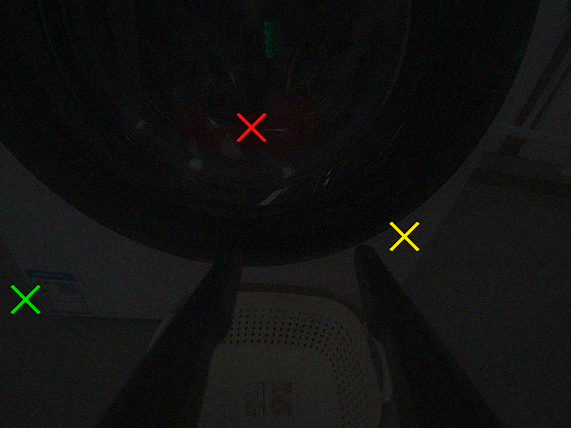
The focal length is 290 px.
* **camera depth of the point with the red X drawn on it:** 38.4 cm
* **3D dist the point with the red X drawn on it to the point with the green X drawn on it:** 46.7 cm
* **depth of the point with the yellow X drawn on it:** 38.6 cm
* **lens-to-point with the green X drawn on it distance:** 47.0 cm
